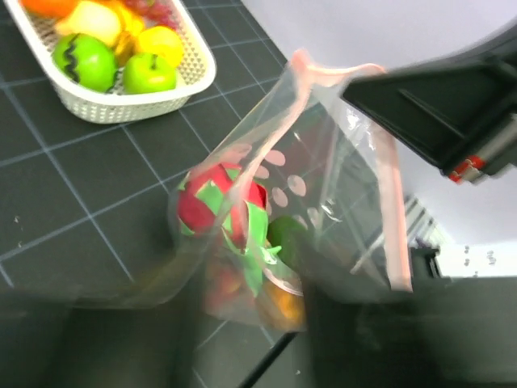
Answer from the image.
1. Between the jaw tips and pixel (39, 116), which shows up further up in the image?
pixel (39, 116)
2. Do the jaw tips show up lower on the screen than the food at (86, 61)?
yes
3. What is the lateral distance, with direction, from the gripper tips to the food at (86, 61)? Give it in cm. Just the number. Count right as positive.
-21.7
